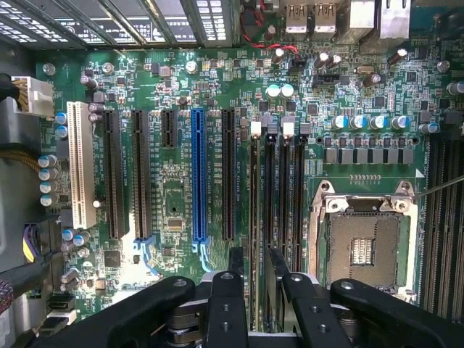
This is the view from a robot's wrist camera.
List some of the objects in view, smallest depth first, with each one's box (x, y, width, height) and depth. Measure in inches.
- cylindrical capacitor: [387, 49, 21, 16], 7.0 in
- cylindrical capacitor: [271, 48, 14, 17], 7.1 in
- cylindrical capacitor: [314, 51, 15, 18], 7.1 in
- cylindrical capacitor: [326, 54, 15, 15], 7.2 in
- cylindrical capacitor: [362, 74, 19, 13], 7.2 in
- cylindrical capacitor: [80, 75, 18, 14], 7.3 in
- white expansion slot: [67, 102, 29, 126], 7.3 in
- cylindrical capacitor: [392, 116, 17, 14], 7.4 in
- cylindrical capacitor: [419, 123, 20, 11], 7.4 in
- cylindrical capacitor: [331, 115, 16, 14], 7.4 in
- cylindrical capacitor: [447, 81, 17, 15], 7.5 in
- black expansion slot: [131, 110, 21, 129], 7.5 in
- black expansion slot: [222, 108, 14, 132], 7.5 in
- black expansion slot: [104, 111, 21, 128], 7.6 in
- cylindrical capacitor: [38, 154, 20, 14], 7.6 in
- cylindrical capacitor: [38, 168, 20, 13], 7.7 in
- cylindrical capacitor: [39, 181, 19, 13], 7.7 in
- cylindrical capacitor: [40, 193, 19, 14], 7.7 in
- cylindrical capacitor: [62, 228, 16, 13], 7.8 in
- cylindrical capacitor: [73, 231, 18, 15], 7.9 in

